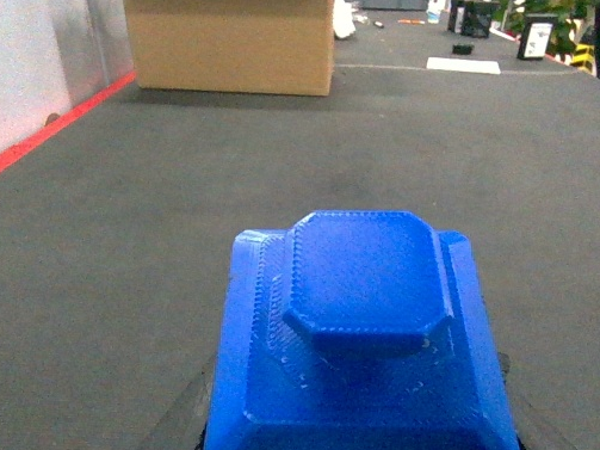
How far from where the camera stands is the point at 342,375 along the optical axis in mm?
64

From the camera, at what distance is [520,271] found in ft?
1.741

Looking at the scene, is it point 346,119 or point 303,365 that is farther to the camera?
point 346,119

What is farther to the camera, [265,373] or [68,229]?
[68,229]

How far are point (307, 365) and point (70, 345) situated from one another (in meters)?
0.423

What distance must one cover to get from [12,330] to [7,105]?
22.09 inches

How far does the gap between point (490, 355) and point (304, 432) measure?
3.0cm

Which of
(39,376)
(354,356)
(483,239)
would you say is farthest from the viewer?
(483,239)

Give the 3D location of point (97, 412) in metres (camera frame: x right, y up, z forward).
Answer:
(-0.156, -0.144, 0.364)

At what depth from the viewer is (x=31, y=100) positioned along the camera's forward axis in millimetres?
917

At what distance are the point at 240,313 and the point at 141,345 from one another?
390 millimetres

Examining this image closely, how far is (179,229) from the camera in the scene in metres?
0.606

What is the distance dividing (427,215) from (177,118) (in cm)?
58.1

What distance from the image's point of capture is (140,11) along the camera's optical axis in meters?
1.087

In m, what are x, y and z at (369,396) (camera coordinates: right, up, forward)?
(0.009, -0.023, 0.063)

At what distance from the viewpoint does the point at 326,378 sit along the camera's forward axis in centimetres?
6.4

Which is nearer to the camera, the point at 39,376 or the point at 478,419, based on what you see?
the point at 478,419

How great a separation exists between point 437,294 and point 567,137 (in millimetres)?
1031

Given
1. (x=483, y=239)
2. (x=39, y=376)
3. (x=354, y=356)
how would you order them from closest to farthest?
1. (x=354, y=356)
2. (x=39, y=376)
3. (x=483, y=239)

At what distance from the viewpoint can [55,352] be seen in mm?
417

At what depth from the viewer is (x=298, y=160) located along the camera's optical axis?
2.659ft

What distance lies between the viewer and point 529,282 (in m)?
0.514

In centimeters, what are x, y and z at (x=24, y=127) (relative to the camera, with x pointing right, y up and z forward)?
(-50.1, 17.8, 89.9)
